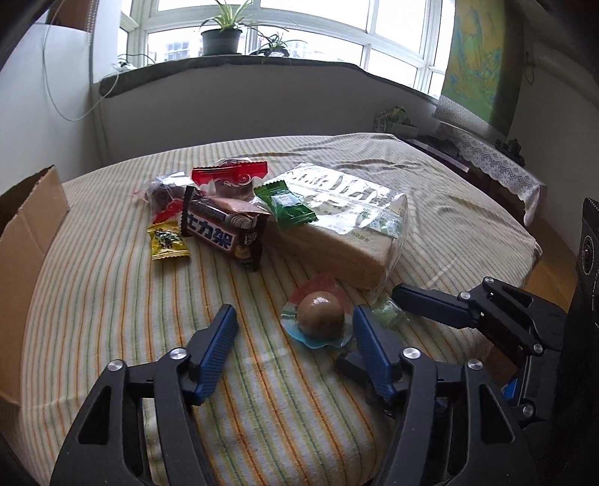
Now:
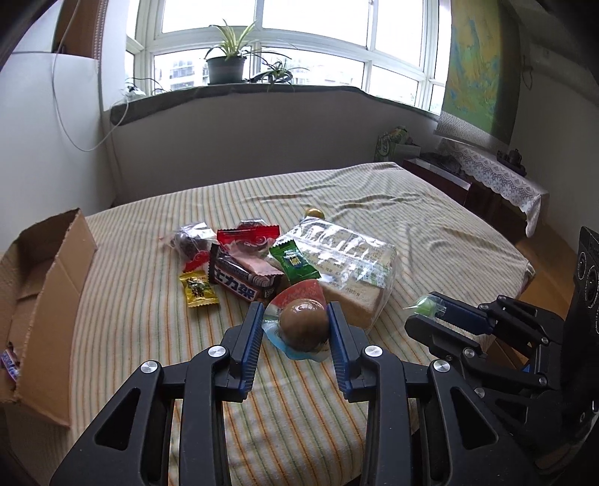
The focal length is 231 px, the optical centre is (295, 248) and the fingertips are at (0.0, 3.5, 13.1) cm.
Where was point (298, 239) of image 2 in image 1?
[290, 182]
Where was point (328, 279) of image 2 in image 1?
[327, 222]
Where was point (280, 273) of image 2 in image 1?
[265, 213]
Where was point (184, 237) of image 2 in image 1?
[157, 184]
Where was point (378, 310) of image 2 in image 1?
[392, 263]
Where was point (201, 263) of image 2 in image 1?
[174, 213]
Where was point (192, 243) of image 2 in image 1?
[165, 190]
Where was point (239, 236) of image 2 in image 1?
[218, 175]
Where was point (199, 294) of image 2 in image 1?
[166, 245]
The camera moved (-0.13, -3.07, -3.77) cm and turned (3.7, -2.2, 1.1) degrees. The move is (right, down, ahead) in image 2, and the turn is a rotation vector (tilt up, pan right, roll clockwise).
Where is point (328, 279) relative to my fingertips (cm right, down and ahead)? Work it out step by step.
Same point in image 1: (327, 222)
Lens distortion: small
With the camera's turn undone = (327, 222) rotated by (-3.7, 2.2, -1.1) degrees = (336, 236)
Shift in y = 236 − 279 = -43 px
Pixels from centre = 236 − 248 = -12 px
Depth = (focal length × move down − pixels from centre × move ahead) ÷ shift = (231 × (-3.07) − (-12) × (-3.77)) ÷ (-43) = (-709.17 − 45.24) ÷ (-43) = -754.41 ÷ (-43) = 17.5 cm
Right of the camera = (x − centre x) × depth ÷ focal length = (328 − 295) × 17.5 ÷ 231 = 2.5 cm
Down from the camera = (y − centre y) × depth ÷ focal length = (279 − 248) × 17.5 ÷ 231 = 2.3 cm
Offset = (right, down, depth) − fingertips = (2.5, 2.3, 17.5) − (0.0, 3.5, 13.1) = (2.5, -1.2, 4.4) cm
Between the fingers? no
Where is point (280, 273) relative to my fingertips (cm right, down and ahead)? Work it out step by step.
Same point in image 1: (265, 213)
Lens distortion: small
With the camera's turn undone = (265, 213) rotated by (-3.7, 2.2, -1.1) degrees = (274, 229)
Shift in y = 229 − 273 = -44 px
Pixels from centre = 229 − 248 = -19 px
Depth = (focal length × move down − pixels from centre × move ahead) ÷ shift = (231 × (-3.07) − (-19) × (-3.77)) ÷ (-44) = (-709.17 − 71.63) ÷ (-44) = -780.8 ÷ (-44) = 17.7 cm
Right of the camera = (x − centre x) × depth ÷ focal length = (280 − 295) × 17.7 ÷ 231 = -1.1 cm
Down from the camera = (y − centre y) × depth ÷ focal length = (273 − 248) × 17.7 ÷ 231 = 1.9 cm
Offset = (right, down, depth) − fingertips = (-1.1, 1.9, 17.7) − (0.0, 3.5, 13.1) = (-1.1, -1.6, 4.6) cm
Between the fingers? no
